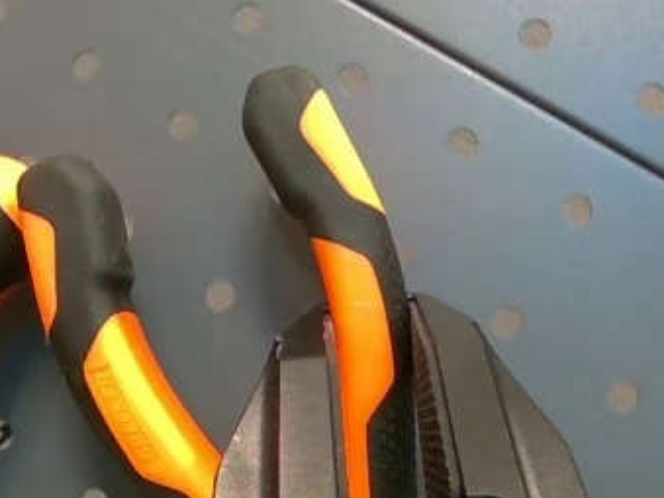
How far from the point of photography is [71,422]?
0.548 ft

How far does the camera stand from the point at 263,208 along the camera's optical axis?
0.165 metres

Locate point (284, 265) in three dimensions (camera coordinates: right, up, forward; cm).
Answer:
(-1.0, -0.4, 16.3)

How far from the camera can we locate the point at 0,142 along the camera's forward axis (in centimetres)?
17.1

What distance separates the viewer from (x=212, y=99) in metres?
0.166

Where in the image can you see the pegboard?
(653,106)

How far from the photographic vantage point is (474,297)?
155 millimetres

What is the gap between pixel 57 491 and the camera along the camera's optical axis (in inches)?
6.55

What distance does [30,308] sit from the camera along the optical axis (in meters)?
0.171

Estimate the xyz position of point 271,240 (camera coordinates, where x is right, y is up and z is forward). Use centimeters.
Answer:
(-1.3, 0.2, 16.4)

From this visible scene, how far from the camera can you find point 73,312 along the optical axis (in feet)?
0.446

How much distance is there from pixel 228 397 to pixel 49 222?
0.171ft
